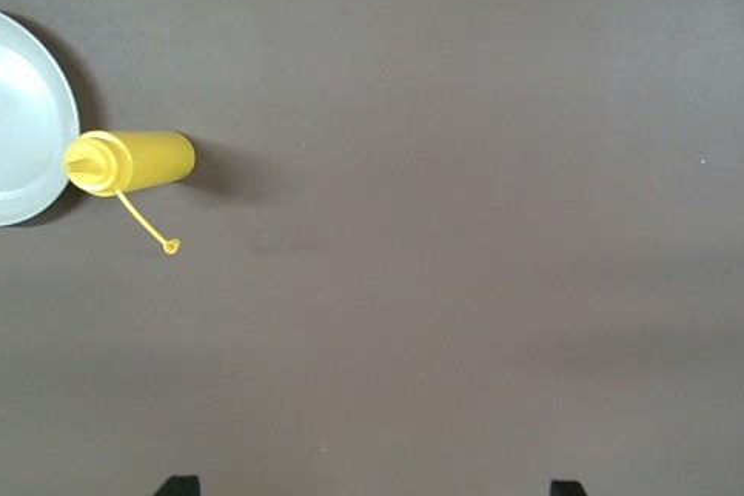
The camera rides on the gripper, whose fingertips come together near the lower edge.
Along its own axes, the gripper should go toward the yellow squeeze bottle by 208 mm left and 108 mm up.
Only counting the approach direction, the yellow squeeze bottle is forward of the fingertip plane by 277 mm.
